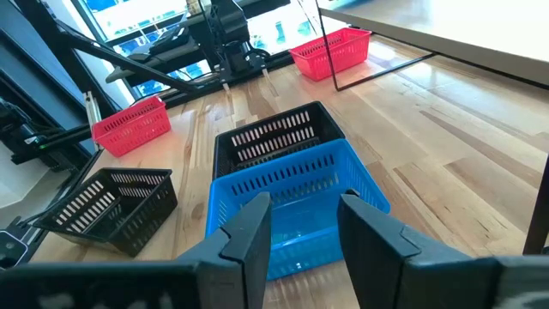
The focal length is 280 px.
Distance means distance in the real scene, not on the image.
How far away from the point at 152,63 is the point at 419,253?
113.9 cm

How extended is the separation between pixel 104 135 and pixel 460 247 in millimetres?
594

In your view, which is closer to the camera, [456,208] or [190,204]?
[456,208]

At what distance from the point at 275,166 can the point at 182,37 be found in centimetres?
99.4

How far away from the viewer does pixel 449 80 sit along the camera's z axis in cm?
43.7

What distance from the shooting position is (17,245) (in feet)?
1.200

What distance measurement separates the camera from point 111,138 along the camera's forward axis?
1.800 feet

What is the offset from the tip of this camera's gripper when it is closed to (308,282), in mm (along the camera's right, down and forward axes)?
(15, 92, 131)

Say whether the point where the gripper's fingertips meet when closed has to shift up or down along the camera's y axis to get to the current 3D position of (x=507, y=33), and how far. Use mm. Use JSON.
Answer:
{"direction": "up", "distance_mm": 104}

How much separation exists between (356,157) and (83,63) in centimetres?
70.2

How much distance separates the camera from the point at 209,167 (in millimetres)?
433

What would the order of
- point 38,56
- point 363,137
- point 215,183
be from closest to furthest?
point 215,183
point 363,137
point 38,56

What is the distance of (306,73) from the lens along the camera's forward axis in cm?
60.6

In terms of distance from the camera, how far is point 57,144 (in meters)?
0.736

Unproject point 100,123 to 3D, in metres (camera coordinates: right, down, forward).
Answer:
(-0.380, -0.069, 0.585)

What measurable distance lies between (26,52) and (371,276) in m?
2.513

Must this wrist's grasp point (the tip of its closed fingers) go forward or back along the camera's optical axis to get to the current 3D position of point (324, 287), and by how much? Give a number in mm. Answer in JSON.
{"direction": "forward", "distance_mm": 124}

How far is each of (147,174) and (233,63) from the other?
0.428 m

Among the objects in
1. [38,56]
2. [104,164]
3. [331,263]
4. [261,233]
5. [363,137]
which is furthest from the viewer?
[38,56]

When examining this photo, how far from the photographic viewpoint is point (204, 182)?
1.327 feet

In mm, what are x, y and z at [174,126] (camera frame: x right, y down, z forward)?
(-233, -65, 614)

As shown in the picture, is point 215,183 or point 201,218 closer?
point 215,183

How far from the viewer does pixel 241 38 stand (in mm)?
667

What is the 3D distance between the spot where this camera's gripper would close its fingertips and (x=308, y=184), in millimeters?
210

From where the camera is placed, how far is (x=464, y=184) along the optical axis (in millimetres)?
275

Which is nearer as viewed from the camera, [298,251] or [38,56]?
[298,251]

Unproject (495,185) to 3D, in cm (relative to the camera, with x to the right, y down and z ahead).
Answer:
(20.7, 2.9, 26.4)
